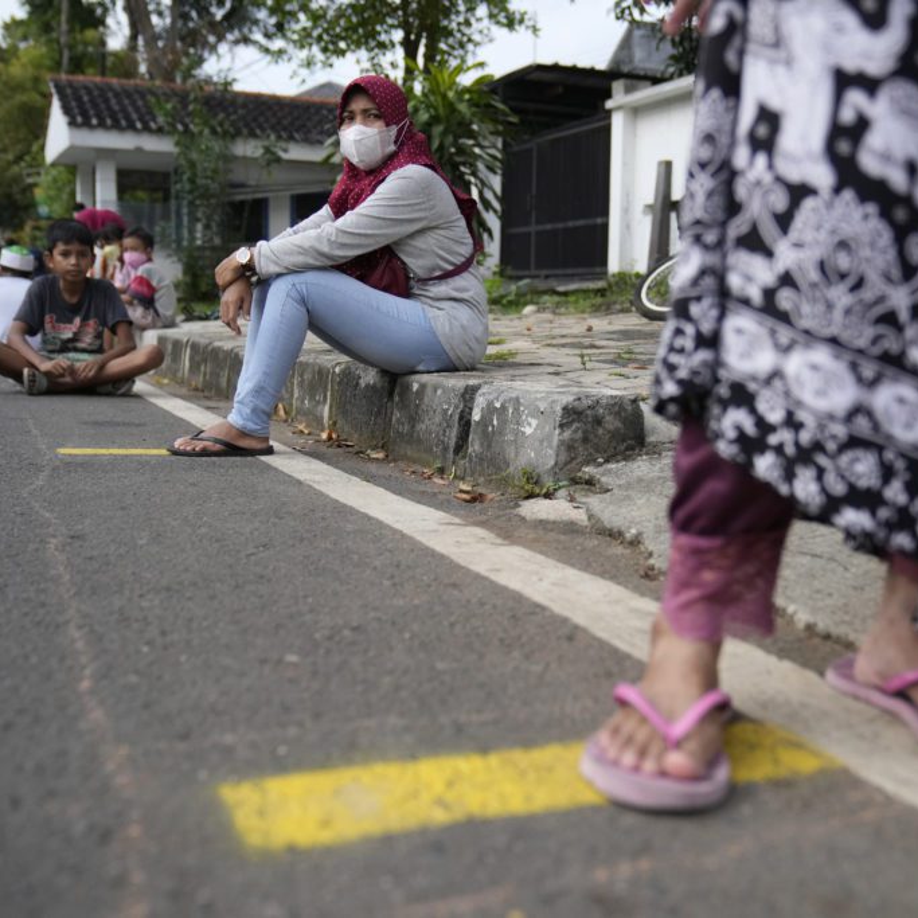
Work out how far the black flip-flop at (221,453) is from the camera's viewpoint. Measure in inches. about 128.9 in
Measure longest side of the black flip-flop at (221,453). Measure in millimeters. about 206 mm
